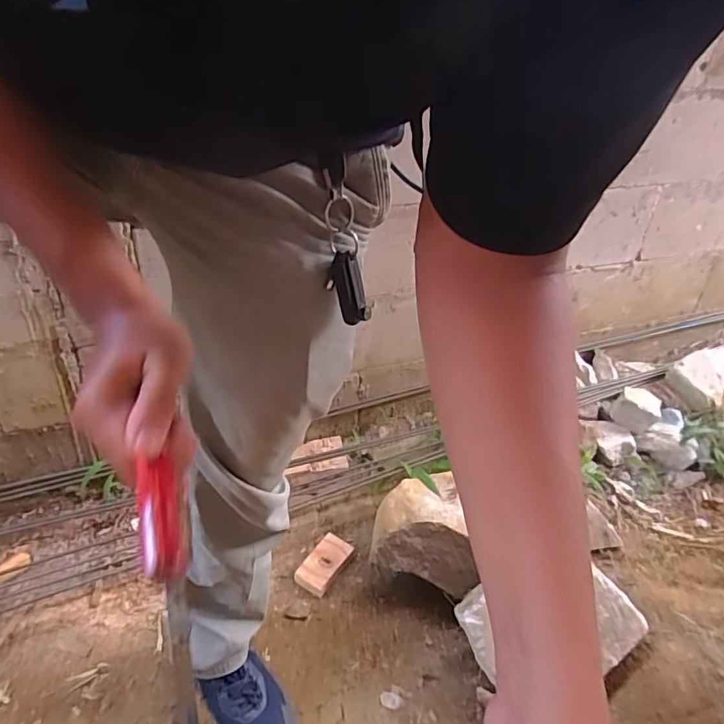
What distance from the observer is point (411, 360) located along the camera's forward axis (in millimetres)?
1313

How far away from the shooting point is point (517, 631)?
0.849 ft

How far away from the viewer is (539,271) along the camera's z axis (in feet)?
1.01

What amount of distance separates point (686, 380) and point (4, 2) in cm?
157.2

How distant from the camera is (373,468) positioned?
1.27 m

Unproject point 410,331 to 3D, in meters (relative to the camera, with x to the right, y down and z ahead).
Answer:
(0.114, -0.074, 1.245)

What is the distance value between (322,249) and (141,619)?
852 millimetres

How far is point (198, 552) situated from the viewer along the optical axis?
0.74m

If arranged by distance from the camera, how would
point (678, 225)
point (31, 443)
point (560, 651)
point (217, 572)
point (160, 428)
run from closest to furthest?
point (560, 651) < point (160, 428) < point (217, 572) < point (31, 443) < point (678, 225)

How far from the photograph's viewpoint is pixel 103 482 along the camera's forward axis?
3.727 feet

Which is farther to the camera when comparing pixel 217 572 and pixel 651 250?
pixel 651 250

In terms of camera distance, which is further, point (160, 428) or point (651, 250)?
point (651, 250)

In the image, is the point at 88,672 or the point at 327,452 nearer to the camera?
the point at 88,672

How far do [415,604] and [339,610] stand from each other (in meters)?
0.15

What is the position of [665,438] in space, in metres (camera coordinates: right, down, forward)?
(0.765, 0.193, 1.335)

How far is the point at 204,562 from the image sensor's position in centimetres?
74.2

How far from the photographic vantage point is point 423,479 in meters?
1.13

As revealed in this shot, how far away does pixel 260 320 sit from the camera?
49.3 centimetres

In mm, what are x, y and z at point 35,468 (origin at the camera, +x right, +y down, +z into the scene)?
(-710, 230, 1119)

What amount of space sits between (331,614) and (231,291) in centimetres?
76.4

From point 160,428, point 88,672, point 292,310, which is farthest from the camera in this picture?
point 88,672

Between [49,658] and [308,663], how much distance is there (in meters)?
0.45

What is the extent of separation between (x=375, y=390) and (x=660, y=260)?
0.81m
